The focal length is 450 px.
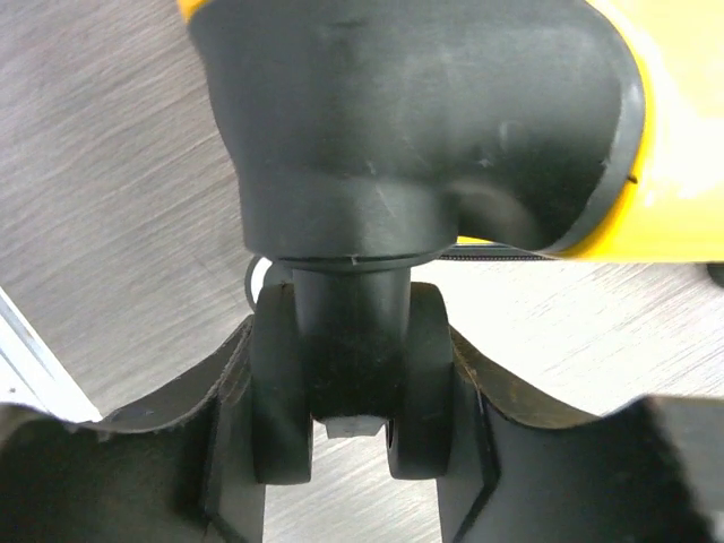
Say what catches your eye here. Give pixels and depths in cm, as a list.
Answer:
- black double caster wheel (348, 341): 8.8 cm

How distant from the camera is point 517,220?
0.279 feet

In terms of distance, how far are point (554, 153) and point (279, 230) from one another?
0.155 ft

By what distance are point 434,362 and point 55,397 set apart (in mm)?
307

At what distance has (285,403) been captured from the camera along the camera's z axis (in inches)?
3.70

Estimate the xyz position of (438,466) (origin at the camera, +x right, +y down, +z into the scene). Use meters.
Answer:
(0.012, 0.030, 0.069)

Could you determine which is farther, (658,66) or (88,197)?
(88,197)

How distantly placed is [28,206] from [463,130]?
11.83 inches

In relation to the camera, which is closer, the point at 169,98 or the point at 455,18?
the point at 455,18

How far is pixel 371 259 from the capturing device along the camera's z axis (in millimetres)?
77

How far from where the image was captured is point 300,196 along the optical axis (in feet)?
0.239

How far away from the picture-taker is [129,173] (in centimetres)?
27.4

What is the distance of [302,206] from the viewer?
2.89 inches

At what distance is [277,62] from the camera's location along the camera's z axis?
0.065 m

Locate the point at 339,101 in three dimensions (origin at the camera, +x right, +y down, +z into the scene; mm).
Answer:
(-3, -26, 65)

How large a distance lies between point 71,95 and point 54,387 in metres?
0.189

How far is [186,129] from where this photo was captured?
0.894 feet

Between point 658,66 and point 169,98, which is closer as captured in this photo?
point 658,66
